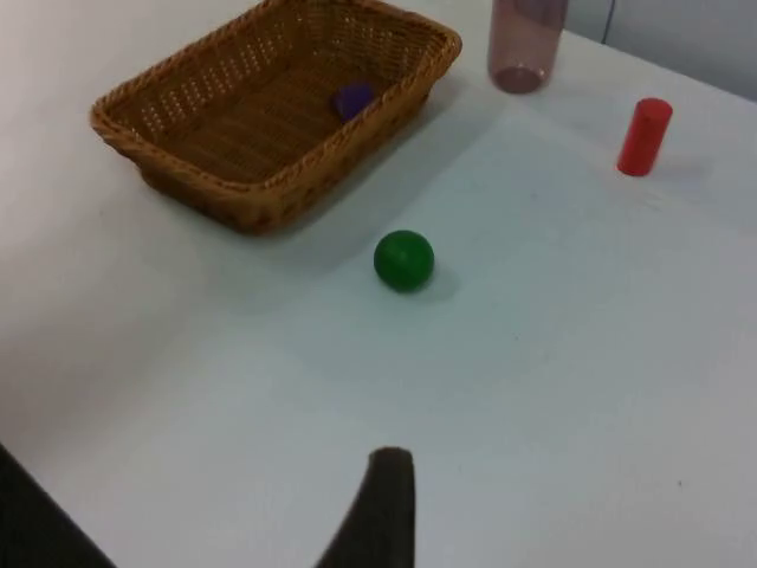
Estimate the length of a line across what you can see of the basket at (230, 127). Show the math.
Real size ~ 29.4 cm
Edges: (152, 185), (430, 21)
Size in pixels = sqrt((430 - 152)**2 + (185 - 21)**2) = 323 px
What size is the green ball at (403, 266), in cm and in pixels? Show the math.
Real size ~ 4.4 cm
Edges: (403, 231), (403, 291)
Size in pixels = 291 - 231 = 60 px
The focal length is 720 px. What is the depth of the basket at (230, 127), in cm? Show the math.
Distance from the camera = focal length * real size / size in pixels = 720 * 29.4 / 323 = 65.5 cm
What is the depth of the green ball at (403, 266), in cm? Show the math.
Distance from the camera = focal length * real size / size in pixels = 720 * 4.4 / 60 = 52.8 cm
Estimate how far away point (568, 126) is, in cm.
67.5
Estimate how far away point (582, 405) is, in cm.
47.2
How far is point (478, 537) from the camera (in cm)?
41.3
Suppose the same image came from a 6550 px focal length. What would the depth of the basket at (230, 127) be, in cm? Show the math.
Distance from the camera = focal length * real size / size in pixels = 6550 * 29.4 / 323 = 596.2 cm
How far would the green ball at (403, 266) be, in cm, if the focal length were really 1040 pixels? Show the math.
Distance from the camera = focal length * real size / size in pixels = 1040 * 4.4 / 60 = 76.3 cm
